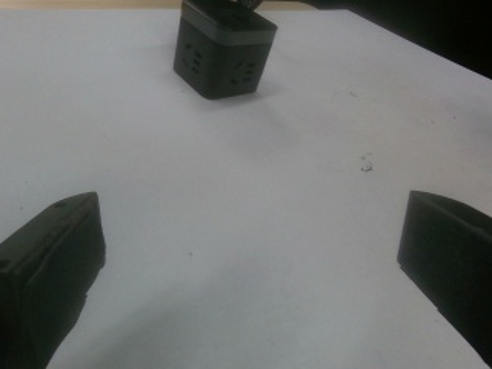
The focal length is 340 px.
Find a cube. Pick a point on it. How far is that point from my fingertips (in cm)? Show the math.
Where the fingertips would meet: at (246, 206), depth ≈ 11.4 cm
Cube: at (223, 59), depth ≈ 24.6 cm
Ahead = object depth - fingertip depth = 24.6 - 11.4 = 13.2 cm
Right of the fingertips ≈ -0.6 cm
Down from the fingertips ≈ -10.0 cm
Total distance = sqrt(ahead^2 + right^2 + down^2) = sqrt(13.2^2 + (-0.6)^2 + (-10.0)^2) = 16.6 cm
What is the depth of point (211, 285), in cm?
15.2
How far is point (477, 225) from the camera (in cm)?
6.7
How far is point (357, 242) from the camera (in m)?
0.194
